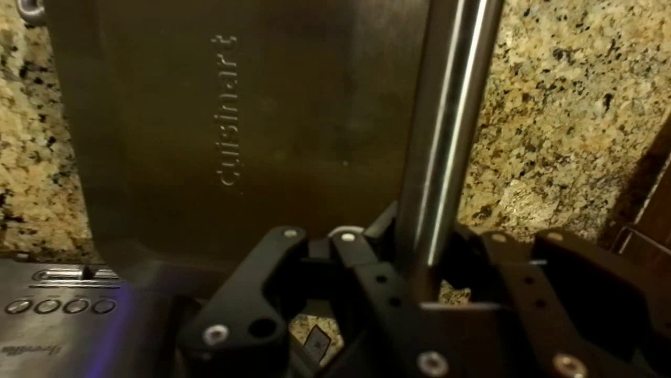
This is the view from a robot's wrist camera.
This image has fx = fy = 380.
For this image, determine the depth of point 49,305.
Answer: 0.355 meters
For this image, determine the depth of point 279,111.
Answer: 0.263 meters
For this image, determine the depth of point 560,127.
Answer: 0.470 meters
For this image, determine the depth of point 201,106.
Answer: 0.260 meters
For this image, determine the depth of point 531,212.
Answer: 0.515 meters
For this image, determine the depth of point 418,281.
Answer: 0.097 meters
